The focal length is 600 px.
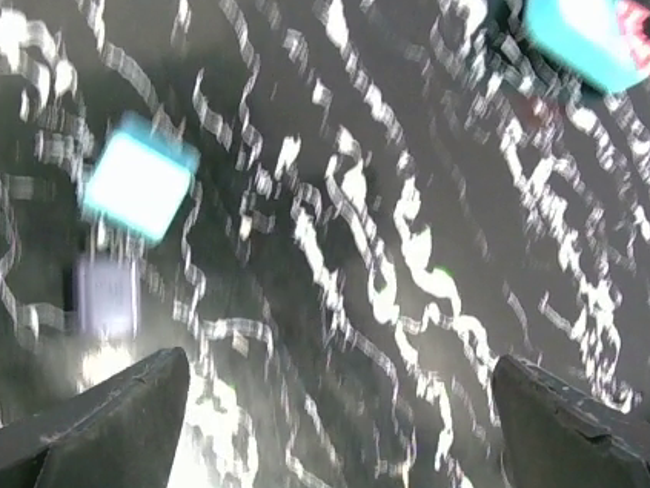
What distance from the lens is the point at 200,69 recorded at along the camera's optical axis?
0.348 m

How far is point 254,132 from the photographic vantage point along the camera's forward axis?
14.05 inches

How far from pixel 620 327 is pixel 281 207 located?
0.313 m

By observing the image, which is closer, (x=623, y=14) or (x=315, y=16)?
(x=315, y=16)

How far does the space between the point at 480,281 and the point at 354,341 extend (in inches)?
4.45

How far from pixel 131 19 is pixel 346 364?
227 millimetres

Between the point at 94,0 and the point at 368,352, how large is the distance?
246 mm

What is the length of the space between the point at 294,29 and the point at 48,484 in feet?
1.133

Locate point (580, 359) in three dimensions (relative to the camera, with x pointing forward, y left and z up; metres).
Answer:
(0.455, -0.200, -0.091)

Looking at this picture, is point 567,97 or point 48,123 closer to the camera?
point 48,123

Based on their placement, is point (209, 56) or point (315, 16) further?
point (315, 16)

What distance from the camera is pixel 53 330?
11.29 inches

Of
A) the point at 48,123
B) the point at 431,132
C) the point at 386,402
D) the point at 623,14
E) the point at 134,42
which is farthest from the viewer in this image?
the point at 623,14

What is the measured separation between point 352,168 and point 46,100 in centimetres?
17.5

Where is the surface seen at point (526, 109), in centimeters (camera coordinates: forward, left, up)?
(47.3, -15.8, 10.5)

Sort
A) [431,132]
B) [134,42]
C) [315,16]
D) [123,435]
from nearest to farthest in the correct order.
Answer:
1. [123,435]
2. [134,42]
3. [315,16]
4. [431,132]

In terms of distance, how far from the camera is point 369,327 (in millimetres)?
370

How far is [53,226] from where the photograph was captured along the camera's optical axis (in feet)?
0.971

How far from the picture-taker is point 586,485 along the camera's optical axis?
0.089 m

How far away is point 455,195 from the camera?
0.422 metres

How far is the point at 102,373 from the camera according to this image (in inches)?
11.54

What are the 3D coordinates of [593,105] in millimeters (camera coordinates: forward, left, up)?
(515, -232, 119)

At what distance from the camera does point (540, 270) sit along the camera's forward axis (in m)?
0.450
